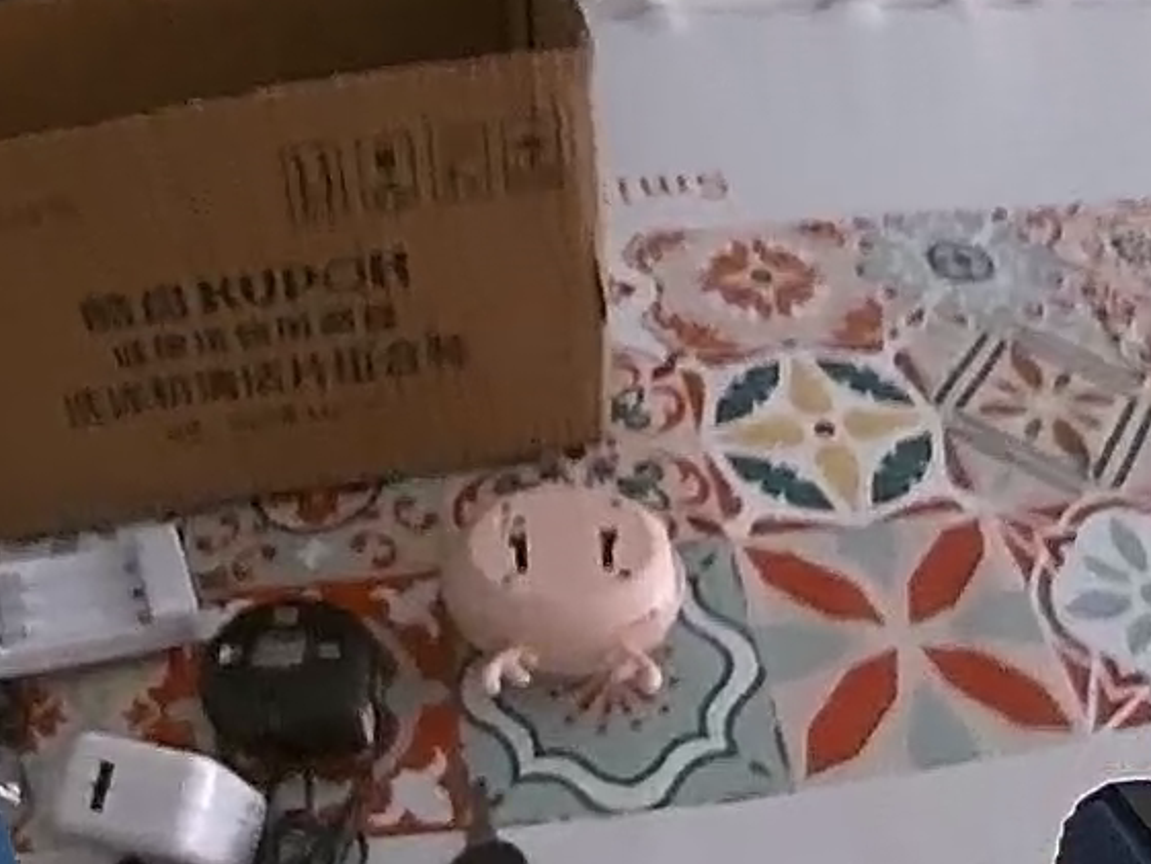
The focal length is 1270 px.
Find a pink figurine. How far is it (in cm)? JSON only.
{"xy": [567, 594], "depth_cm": 35.0}
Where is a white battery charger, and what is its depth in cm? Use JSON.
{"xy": [85, 604], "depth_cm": 38.8}
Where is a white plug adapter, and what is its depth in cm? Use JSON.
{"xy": [156, 799], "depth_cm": 29.3}
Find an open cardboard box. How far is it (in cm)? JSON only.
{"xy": [239, 255], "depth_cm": 36.7}
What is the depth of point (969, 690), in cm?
35.7
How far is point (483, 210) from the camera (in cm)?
37.4
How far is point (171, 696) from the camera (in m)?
0.376
